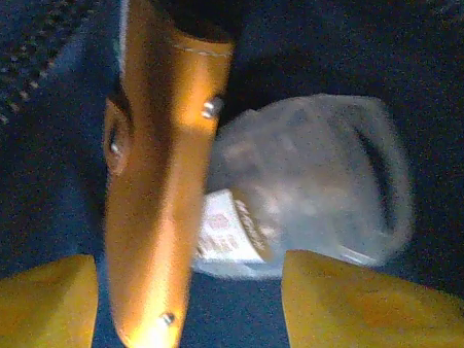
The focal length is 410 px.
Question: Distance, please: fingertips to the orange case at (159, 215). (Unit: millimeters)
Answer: 27 millimeters

